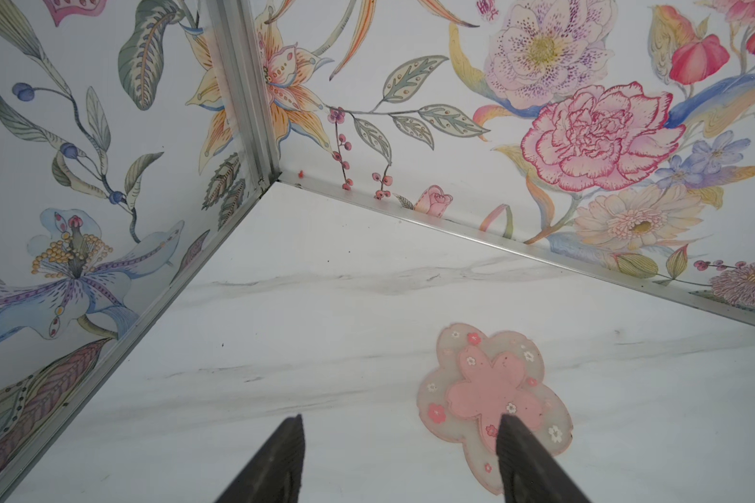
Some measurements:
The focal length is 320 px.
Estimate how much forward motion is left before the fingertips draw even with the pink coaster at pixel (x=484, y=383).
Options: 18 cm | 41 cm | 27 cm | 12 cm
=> 18 cm
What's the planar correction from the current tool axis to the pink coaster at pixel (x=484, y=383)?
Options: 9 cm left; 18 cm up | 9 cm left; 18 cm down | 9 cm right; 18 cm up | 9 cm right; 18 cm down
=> 9 cm right; 18 cm down
